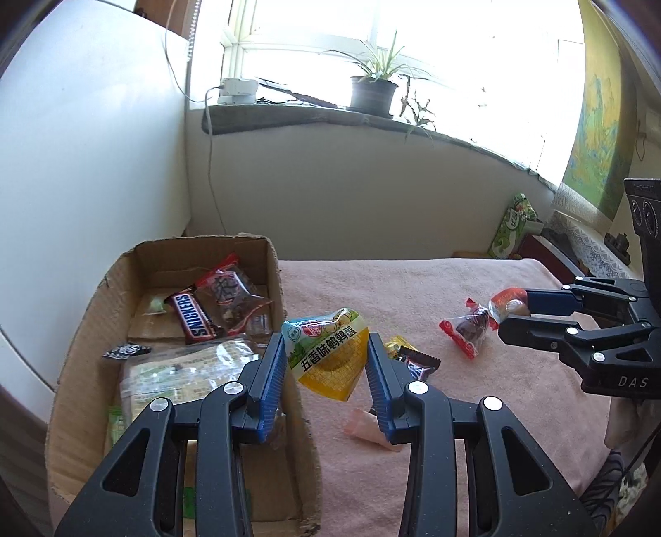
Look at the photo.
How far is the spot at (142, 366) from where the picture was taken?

I'd estimate 14.5 cm.

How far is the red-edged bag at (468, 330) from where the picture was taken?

I'd estimate 23.3 cm.

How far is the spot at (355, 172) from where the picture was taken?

I'd estimate 67.1 cm.

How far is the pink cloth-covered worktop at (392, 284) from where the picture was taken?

I'd estimate 32.0 cm.

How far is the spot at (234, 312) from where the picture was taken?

I'd estimate 21.7 cm.

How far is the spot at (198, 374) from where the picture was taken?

I'd estimate 14.7 cm.

